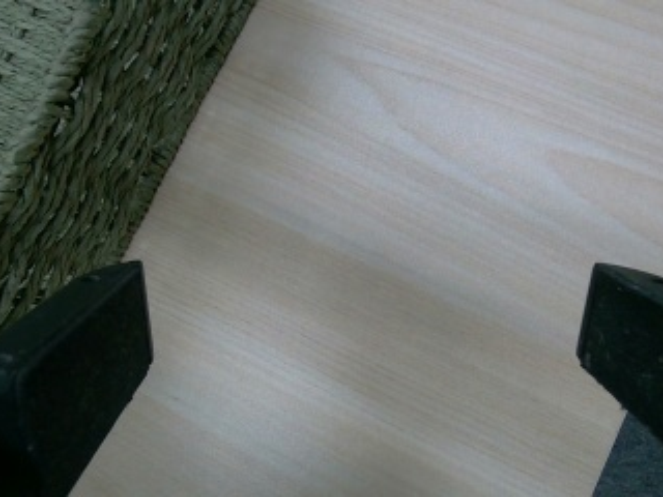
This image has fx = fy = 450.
depth order pixel (85, 398) vs pixel (454, 270) - farther: pixel (454, 270)
lens-to-pixel (394, 52) distance: 17.3 cm
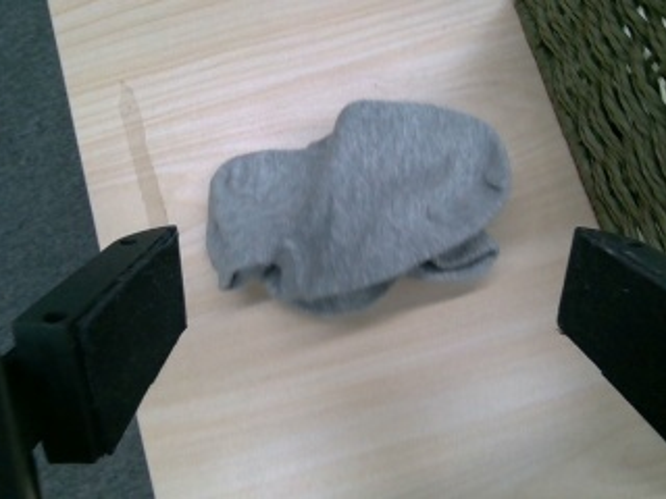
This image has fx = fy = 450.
depth order pixel (69, 344) vs pixel (254, 48) - farther: pixel (254, 48)
lens-to-pixel (207, 314) distance: 21.9 cm
